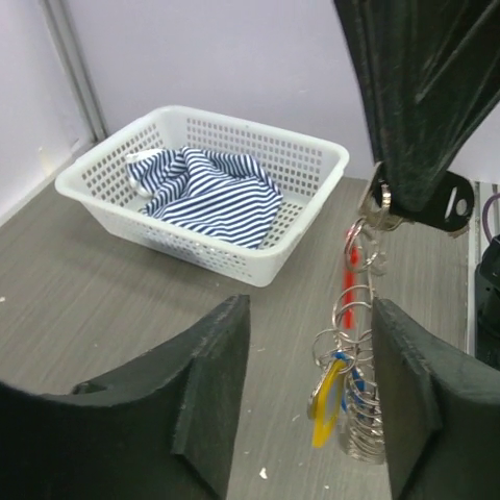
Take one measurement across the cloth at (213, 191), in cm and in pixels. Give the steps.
Physical size ≈ 24.5 cm
Opposite edges: (127, 164), (277, 211)
Size in pixels = √((277 - 127)² + (211 - 164)²) = 157 px
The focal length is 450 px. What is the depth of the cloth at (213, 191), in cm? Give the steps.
Distance = focal length · physical size / size in pixels = 450 · 24.5 / 157 = 70.2 cm
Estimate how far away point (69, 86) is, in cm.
82.1
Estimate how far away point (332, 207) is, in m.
0.736
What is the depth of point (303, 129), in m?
0.799
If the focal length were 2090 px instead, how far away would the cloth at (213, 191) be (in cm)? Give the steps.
Distance = focal length · physical size / size in pixels = 2090 · 24.5 / 157 = 326.1 cm
